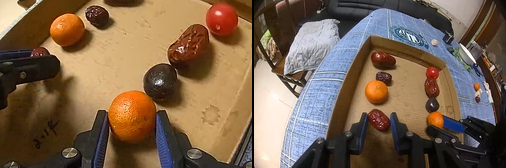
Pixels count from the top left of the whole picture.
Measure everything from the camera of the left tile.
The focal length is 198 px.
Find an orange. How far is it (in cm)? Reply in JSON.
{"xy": [132, 116], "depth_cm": 10.8}
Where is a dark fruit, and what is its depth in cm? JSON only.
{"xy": [159, 81], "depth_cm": 12.8}
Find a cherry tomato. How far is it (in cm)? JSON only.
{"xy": [222, 19], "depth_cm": 14.4}
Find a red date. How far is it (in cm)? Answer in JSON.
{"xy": [189, 45], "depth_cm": 13.3}
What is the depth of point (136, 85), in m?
0.149
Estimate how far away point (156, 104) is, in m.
0.137
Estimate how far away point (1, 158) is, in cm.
12.9
